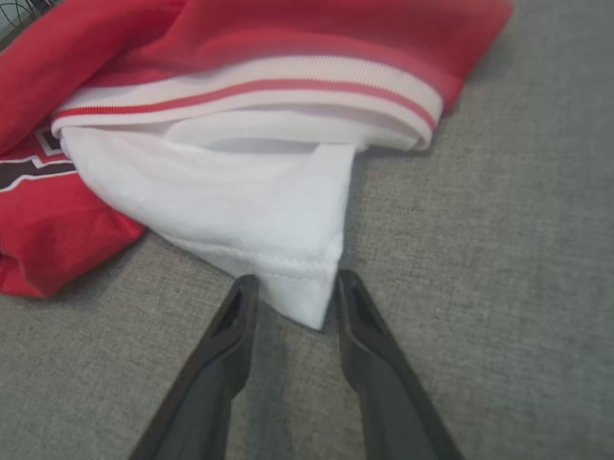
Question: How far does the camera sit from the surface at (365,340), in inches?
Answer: 2.8 inches

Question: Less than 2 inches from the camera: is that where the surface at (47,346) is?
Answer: No

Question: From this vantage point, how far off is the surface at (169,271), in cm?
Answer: 12.2 centimeters

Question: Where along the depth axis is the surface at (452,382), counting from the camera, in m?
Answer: 0.080 meters

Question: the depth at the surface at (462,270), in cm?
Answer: 9.1 centimeters

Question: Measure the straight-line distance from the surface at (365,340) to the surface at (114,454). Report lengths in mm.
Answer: 85 millimeters

